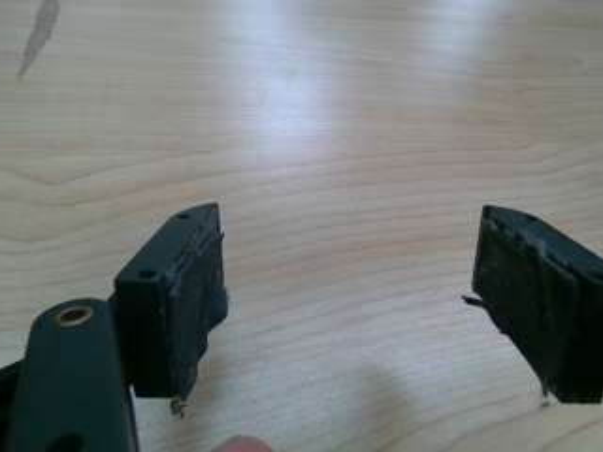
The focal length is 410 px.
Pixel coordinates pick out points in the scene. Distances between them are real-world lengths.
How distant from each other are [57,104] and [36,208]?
56 mm

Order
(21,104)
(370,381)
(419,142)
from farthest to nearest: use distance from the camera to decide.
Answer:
(419,142) → (21,104) → (370,381)

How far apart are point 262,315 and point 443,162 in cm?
11.3

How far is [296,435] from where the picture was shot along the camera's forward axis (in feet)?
0.340

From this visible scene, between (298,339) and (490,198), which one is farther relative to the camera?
(490,198)

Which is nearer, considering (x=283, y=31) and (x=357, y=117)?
(x=357, y=117)

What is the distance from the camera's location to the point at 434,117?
208 mm

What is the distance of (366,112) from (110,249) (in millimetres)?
132

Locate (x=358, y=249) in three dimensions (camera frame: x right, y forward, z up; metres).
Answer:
(0.020, 0.145, -0.008)

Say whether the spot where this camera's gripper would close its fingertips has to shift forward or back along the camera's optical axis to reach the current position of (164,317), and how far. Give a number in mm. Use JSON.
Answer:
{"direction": "back", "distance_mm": 44}

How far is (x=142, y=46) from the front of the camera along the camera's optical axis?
0.203 m

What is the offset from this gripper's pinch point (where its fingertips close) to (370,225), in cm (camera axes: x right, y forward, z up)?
(1.4, 4.2, 0.2)

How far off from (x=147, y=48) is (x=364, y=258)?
6.01 inches

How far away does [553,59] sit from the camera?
0.933 ft

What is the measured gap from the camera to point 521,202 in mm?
176

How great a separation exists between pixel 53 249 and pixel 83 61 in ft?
0.350

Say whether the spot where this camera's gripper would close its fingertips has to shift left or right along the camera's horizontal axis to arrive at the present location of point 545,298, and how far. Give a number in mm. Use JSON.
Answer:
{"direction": "right", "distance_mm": 34}

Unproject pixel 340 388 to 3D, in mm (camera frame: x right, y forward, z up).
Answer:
(11, 113, -45)

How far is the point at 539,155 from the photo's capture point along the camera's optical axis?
0.202 metres

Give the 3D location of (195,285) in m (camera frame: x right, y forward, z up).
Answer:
(-0.020, 0.079, -0.011)

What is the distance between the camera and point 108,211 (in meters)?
0.137

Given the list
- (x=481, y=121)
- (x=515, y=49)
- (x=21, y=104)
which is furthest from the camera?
(x=515, y=49)

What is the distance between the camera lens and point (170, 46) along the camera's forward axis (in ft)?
0.682

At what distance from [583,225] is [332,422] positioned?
142 millimetres

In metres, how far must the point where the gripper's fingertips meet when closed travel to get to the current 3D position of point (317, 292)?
0.028

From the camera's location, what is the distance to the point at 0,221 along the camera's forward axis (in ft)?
0.419

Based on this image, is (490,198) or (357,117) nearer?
(490,198)
